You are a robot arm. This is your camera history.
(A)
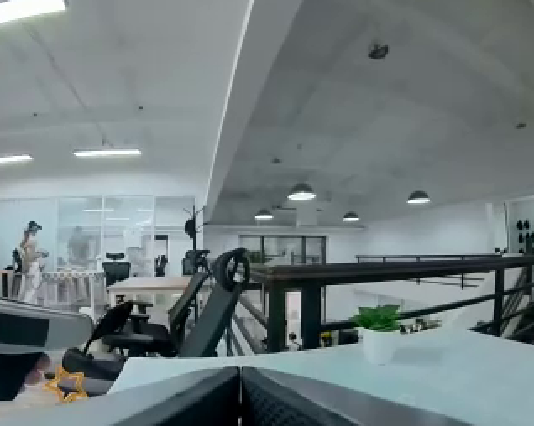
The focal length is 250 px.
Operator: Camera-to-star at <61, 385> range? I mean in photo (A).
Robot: 1.6 feet
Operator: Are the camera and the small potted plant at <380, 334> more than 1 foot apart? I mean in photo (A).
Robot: yes
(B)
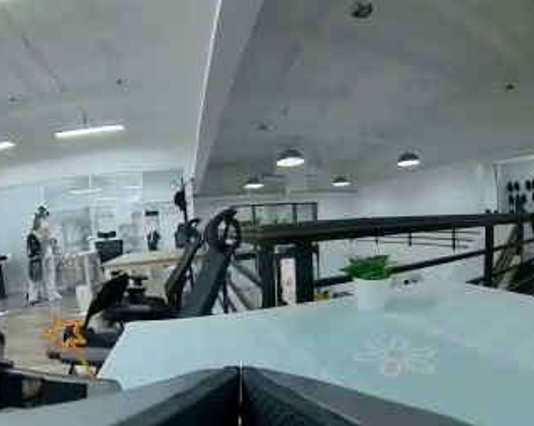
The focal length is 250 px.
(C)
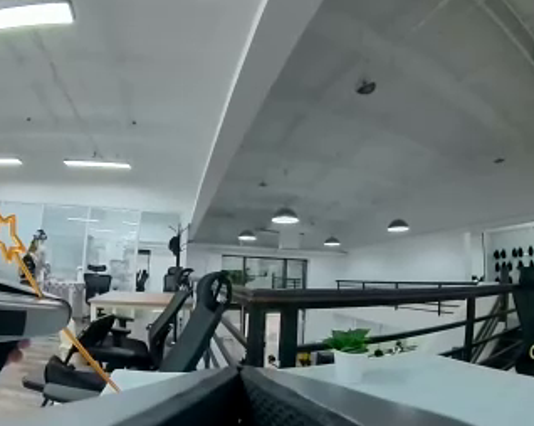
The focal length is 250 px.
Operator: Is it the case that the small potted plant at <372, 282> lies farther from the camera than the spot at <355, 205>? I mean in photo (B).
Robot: no
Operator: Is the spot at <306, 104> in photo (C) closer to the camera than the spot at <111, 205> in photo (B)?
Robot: yes
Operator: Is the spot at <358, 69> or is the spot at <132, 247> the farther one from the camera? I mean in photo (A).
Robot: the spot at <132, 247>
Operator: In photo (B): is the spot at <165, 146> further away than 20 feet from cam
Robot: no
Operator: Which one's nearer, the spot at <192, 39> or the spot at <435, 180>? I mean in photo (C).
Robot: the spot at <192, 39>
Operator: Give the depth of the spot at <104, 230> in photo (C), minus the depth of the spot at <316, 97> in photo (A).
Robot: 2.0 feet
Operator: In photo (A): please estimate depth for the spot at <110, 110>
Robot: 12.2 feet
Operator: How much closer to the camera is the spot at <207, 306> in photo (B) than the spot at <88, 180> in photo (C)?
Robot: 12.1 feet
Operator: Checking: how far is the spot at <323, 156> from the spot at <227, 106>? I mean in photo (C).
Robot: 11.4 feet
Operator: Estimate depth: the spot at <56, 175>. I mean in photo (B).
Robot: 13.6 feet
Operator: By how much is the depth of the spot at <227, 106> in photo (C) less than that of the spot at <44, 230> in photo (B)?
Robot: 6.9 feet
